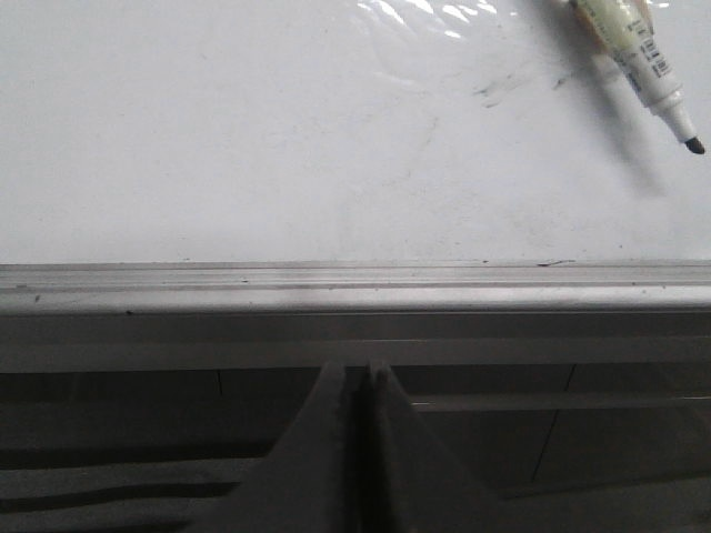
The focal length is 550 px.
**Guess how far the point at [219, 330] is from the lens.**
Approx. 209 millimeters.

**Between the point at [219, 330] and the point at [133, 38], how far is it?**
Approx. 118 millimeters.

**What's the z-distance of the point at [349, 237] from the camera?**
Approx. 217 millimeters.

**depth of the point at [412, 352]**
Approx. 221 millimeters.

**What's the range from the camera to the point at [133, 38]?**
Approx. 215 millimeters.

